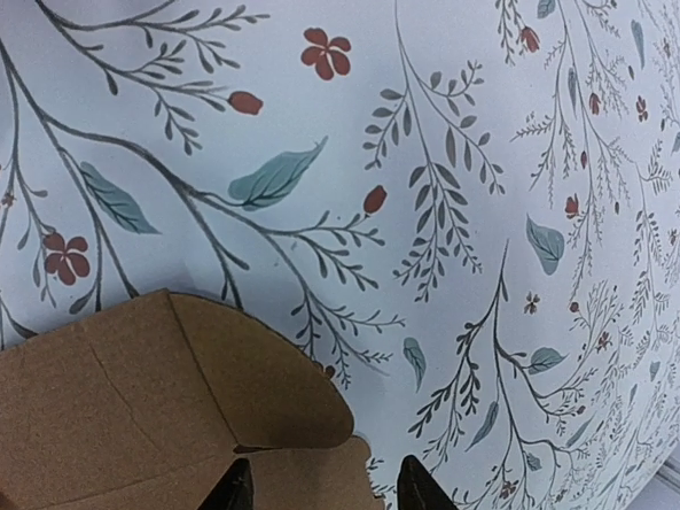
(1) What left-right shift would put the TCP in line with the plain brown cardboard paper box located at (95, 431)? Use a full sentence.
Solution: The lateral shift required before the jaws line up with the plain brown cardboard paper box located at (95, 431) is 0.070 m left.
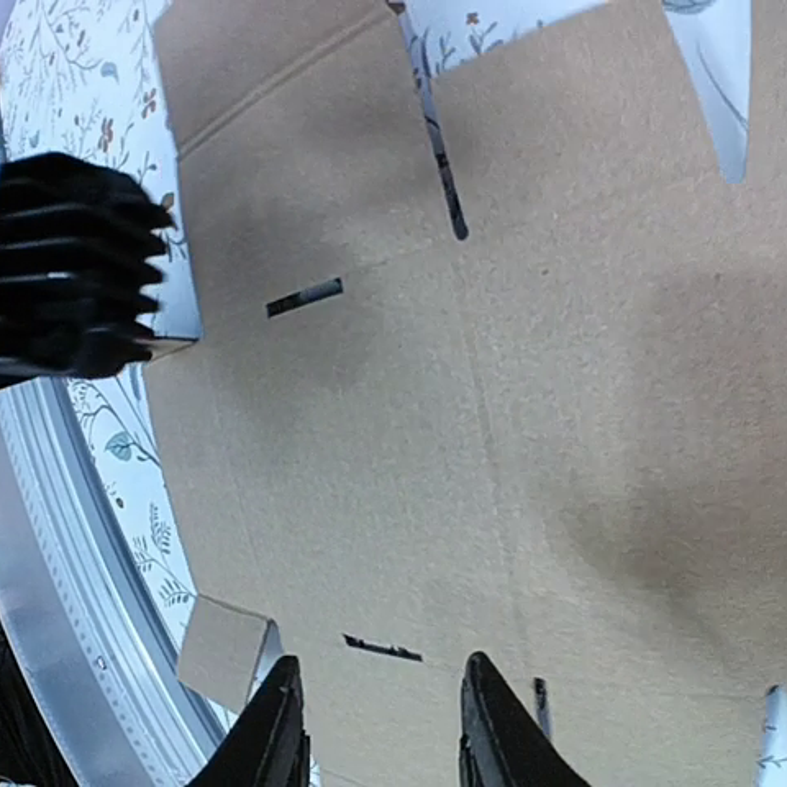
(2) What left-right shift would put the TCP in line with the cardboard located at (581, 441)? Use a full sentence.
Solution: The lateral shift required before the jaws line up with the cardboard located at (581, 441) is 0.044 m right.
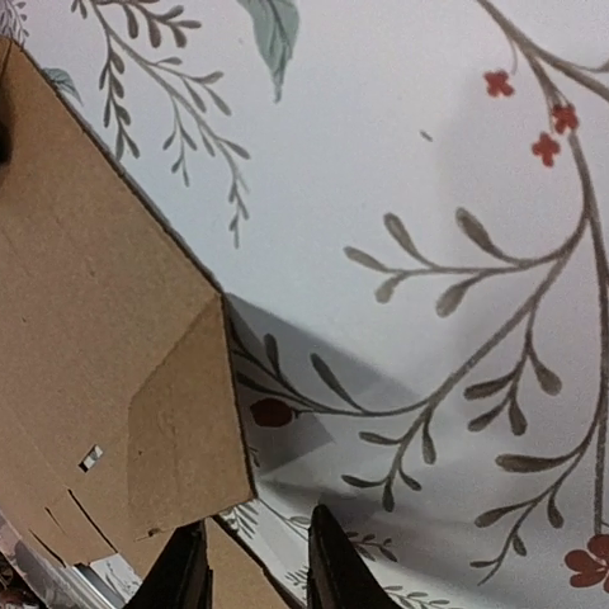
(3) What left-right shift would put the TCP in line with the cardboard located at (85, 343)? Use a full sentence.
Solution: The lateral shift required before the jaws line up with the cardboard located at (85, 343) is 0.052 m left.
